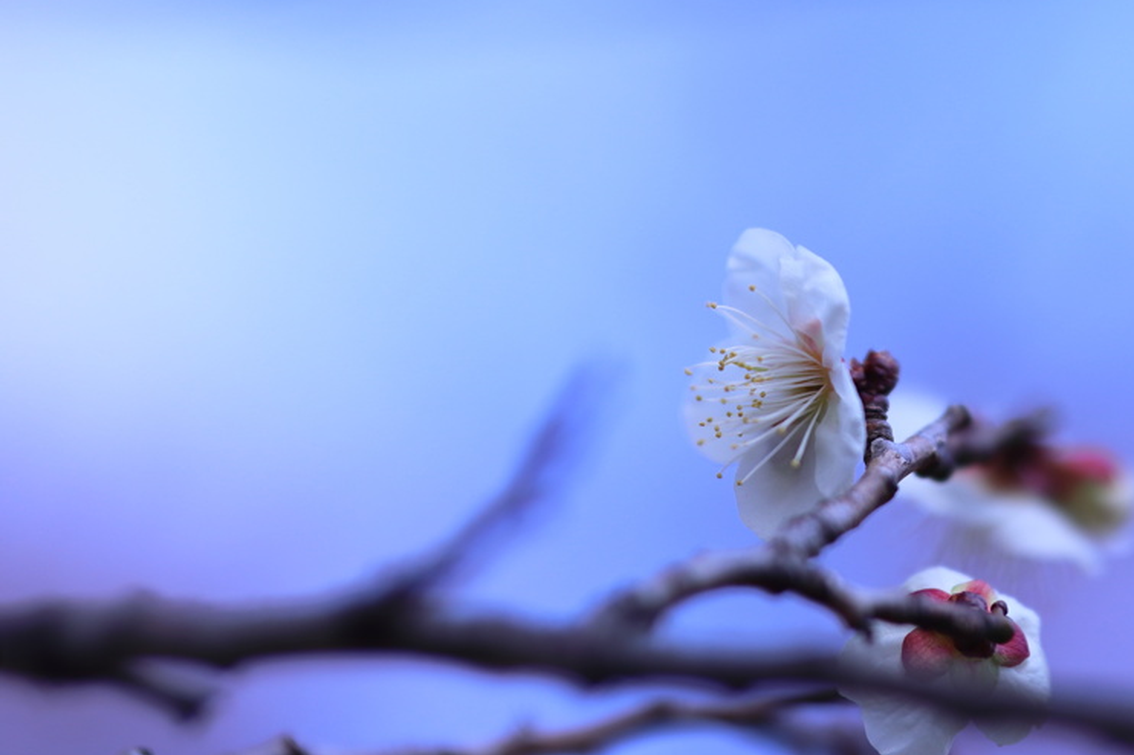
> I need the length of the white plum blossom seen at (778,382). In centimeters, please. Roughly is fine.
2
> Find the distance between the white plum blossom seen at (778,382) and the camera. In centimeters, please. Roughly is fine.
13
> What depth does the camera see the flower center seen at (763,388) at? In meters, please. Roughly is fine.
0.13
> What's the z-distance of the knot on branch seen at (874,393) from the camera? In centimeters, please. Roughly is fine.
12
